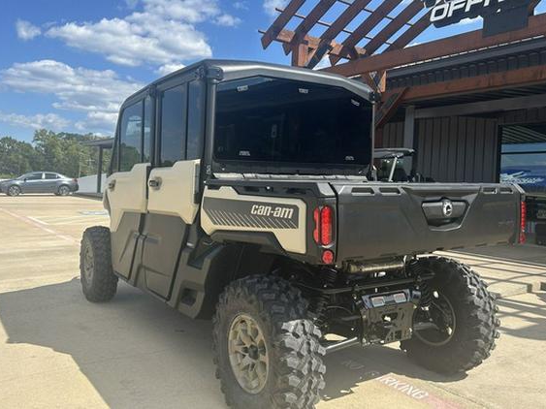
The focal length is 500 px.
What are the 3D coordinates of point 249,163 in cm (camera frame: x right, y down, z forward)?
(-18, -32, 379)

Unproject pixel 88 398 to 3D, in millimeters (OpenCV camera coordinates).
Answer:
(-1214, 1281, 3237)

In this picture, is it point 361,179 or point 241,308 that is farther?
point 361,179

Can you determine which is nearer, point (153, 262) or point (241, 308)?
point (241, 308)

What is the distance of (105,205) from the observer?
5547 millimetres

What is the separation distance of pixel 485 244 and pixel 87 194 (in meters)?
31.9

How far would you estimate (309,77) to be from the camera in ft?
12.8

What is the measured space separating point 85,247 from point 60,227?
8.93m

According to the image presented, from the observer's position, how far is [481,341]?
11.8 feet

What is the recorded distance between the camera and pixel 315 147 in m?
4.09

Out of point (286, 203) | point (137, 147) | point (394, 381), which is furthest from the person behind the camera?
point (137, 147)

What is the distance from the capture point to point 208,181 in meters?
3.39

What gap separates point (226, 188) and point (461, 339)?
80.4 inches

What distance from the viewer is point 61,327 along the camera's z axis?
473 cm

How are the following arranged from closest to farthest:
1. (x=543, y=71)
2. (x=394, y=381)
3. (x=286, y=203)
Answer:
(x=286, y=203)
(x=394, y=381)
(x=543, y=71)

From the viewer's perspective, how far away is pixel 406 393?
3.47 metres

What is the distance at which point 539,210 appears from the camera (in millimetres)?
13856

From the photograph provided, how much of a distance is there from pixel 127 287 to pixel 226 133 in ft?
11.6

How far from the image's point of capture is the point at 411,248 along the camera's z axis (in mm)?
2936

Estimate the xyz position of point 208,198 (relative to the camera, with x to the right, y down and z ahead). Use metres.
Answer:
(-0.44, -0.04, 3.34)

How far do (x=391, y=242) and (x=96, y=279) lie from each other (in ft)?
12.1

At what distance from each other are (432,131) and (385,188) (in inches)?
563

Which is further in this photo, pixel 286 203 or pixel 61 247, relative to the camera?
pixel 61 247
